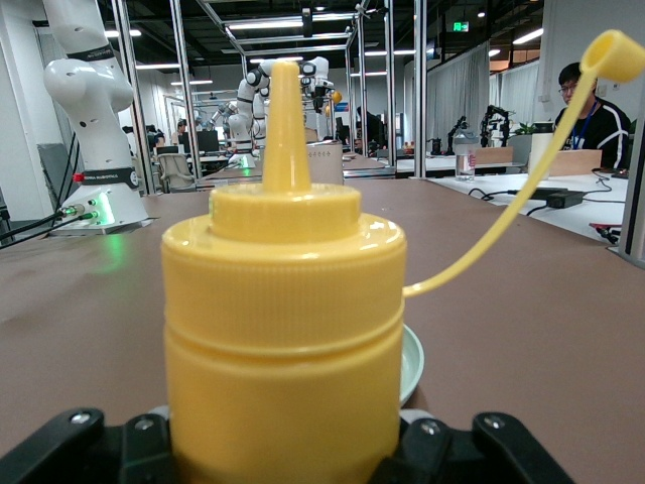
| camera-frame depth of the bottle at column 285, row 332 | 7.6 cm |
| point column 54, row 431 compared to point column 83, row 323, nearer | point column 54, row 431 |
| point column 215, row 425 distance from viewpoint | 8.4 cm |
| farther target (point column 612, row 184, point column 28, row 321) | point column 612, row 184 |
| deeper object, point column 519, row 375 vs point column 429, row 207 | point column 429, row 207 |
